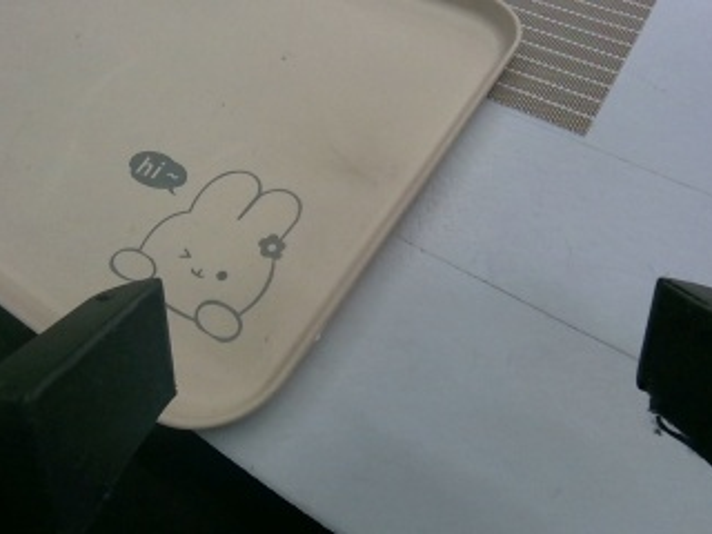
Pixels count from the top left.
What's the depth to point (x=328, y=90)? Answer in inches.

I'd say 9.8 inches.

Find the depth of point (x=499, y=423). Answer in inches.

It's 6.7 inches away.

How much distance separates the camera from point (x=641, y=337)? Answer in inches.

It's roughly 7.2 inches from the lens.

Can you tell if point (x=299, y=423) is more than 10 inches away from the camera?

Nope

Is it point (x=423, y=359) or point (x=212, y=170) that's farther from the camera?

I'd go with point (x=212, y=170).

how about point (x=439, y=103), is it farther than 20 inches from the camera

Nope

